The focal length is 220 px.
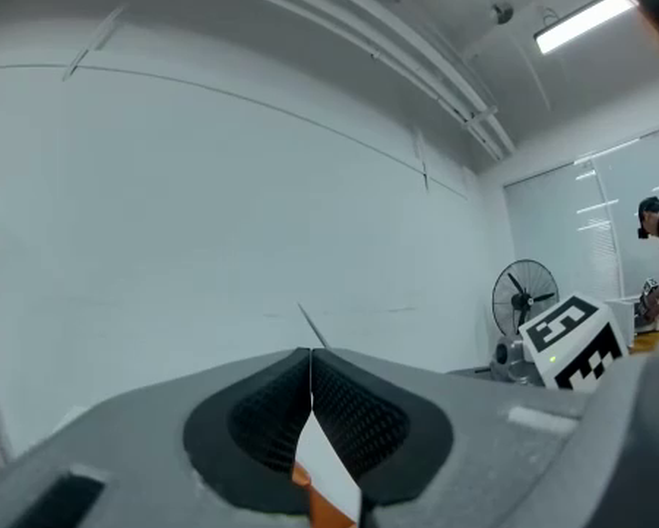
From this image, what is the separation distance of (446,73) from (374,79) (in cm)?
68.7

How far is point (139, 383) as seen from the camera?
614 mm

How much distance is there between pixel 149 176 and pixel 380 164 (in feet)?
4.662

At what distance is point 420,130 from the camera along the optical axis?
6.439 ft

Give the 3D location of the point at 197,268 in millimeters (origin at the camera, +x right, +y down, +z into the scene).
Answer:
(-520, 25, 790)

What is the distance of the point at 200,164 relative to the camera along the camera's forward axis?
0.822 metres

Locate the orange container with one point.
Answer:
(332,517)

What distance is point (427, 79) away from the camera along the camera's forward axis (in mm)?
1389

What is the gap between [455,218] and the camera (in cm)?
204.0

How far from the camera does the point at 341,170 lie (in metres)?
1.272

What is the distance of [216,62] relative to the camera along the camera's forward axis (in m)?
0.881

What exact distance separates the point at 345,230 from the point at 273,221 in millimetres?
421

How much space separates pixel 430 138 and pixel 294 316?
7.508 ft

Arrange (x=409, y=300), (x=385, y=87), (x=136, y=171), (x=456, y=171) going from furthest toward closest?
(x=456, y=171) > (x=385, y=87) > (x=409, y=300) > (x=136, y=171)

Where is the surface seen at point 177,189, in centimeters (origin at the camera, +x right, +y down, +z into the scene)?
(-63.1, -30.3, 76.2)

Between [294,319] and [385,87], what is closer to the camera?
[294,319]

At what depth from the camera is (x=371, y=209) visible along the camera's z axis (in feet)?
4.495

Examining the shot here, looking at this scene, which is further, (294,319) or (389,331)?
(389,331)
